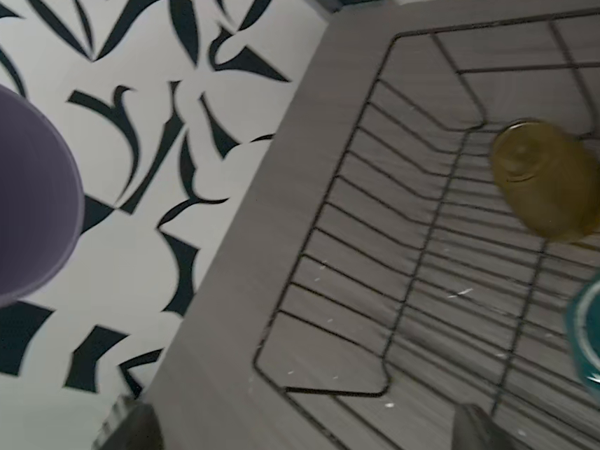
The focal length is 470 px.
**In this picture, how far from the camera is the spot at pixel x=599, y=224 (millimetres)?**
349 millimetres

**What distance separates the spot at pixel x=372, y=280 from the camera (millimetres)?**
528 millimetres

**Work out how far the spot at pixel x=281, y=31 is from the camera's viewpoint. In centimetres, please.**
81.8 centimetres

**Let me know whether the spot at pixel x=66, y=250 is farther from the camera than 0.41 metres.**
no

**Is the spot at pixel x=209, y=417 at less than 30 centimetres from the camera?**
no

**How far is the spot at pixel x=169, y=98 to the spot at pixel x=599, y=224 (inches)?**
24.4 inches

